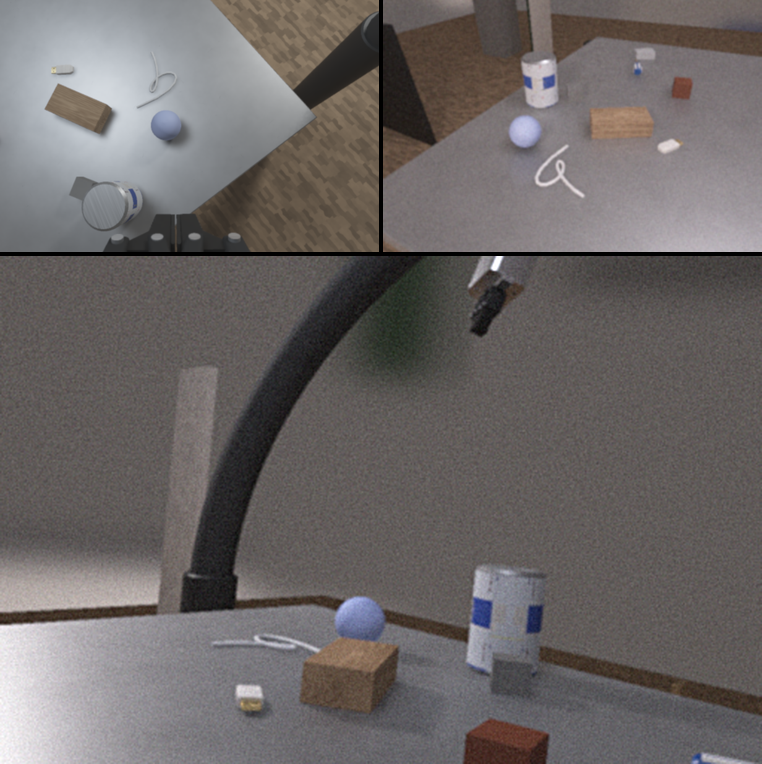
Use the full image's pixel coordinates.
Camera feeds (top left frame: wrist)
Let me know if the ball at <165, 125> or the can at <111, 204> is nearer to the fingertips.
Should be the can.
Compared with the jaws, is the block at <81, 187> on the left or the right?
Left!
